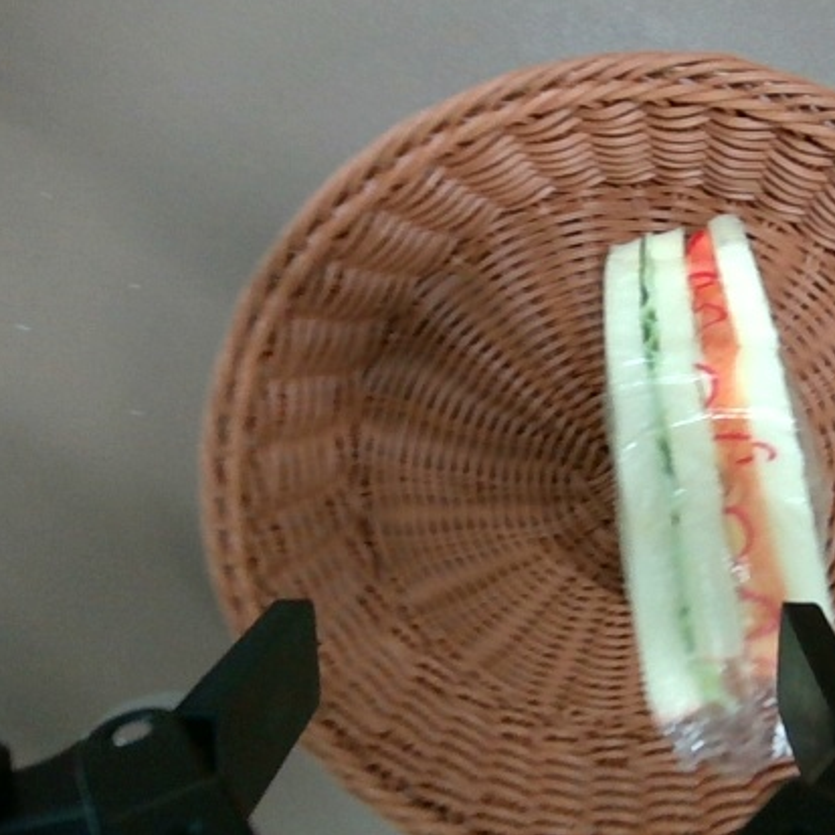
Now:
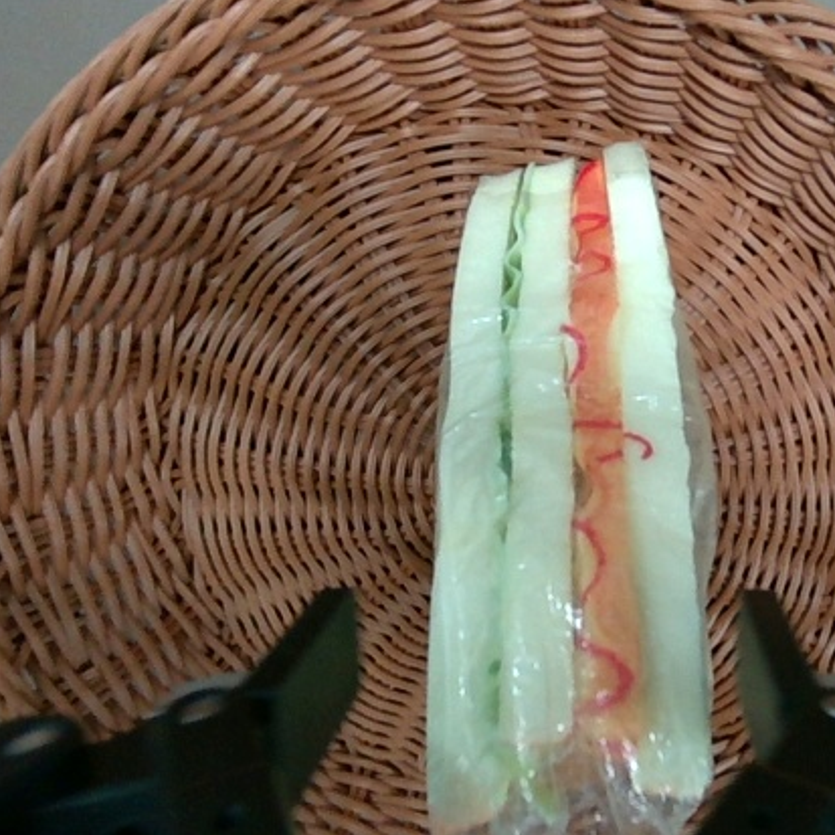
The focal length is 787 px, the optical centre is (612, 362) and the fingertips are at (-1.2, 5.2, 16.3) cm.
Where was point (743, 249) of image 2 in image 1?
[814, 288]
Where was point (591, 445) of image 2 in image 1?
[730, 452]
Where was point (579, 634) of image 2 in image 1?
[741, 585]
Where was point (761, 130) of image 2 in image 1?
[828, 198]
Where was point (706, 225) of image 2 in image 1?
[784, 270]
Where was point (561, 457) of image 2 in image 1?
[710, 462]
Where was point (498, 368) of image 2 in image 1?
[652, 399]
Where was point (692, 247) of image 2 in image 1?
[773, 289]
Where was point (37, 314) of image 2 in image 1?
[279, 372]
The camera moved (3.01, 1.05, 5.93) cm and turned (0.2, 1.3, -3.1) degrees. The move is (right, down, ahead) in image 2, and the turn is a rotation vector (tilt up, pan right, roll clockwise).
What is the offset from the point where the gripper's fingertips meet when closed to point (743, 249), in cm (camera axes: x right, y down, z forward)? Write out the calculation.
Same point in image 1: (814, 288)
Lens distortion: small
Corrected for the turn = (814, 288) rotated by (-0.2, -1.3, 3.1) degrees = (799, 302)
Shift in x = 799 - 743 = 56 px
Pixels from centre = 799 - 612 = 187 px
Depth = (focal length * move right - pixels from centre * move ahead) / shift = (787 * 3.01 - 187 * 5.93) / 56 = (2368.87 - 1108.91) / 56 = 1259.96 / 56 = 22.5 cm
Right of the camera = (x - centre x) * depth / focal length = (743 - 612) * 22.5 / 787 = 3.7 cm
Down from the camera = (y - centre y) * depth / focal length = (249 - 362) * 22.5 / 787 = -3.2 cm
Offset = (right, down, depth) - fingertips = (3.7, -3.2, 22.5) - (-1.2, 5.2, 16.3) = (4.9, -8.4, 6.2) cm
Between the fingers? no
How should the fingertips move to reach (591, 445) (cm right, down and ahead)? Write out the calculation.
Same point in image 1: (730, 452)
Lens distortion: small
Corrected for the turn = (730, 452) rotated by (-0.2, -1.3, 3.1) degrees = (707, 460)
Shift in x = 707 - 591 = 116 px
Pixels from centre = 707 - 612 = 95 px
Depth = (focal length * move right - pixels from centre * move ahead) / shift = (787 * 3.01 - 95 * 5.93) / 116 = (2368.87 - 563.35) / 116 = 1805.52 / 116 = 15.6 cm
Right of the camera = (x - centre x) * depth / focal length = (591 - 612) * 15.6 / 787 = -0.4 cm
Down from the camera = (y - centre y) * depth / focal length = (445 - 362) * 15.6 / 787 = 1.6 cm
Offset = (right, down, depth) - fingertips = (-0.4, 1.6, 15.6) - (-1.2, 5.2, 16.3) = (0.8, -3.6, -0.7) cm
Between the fingers? no
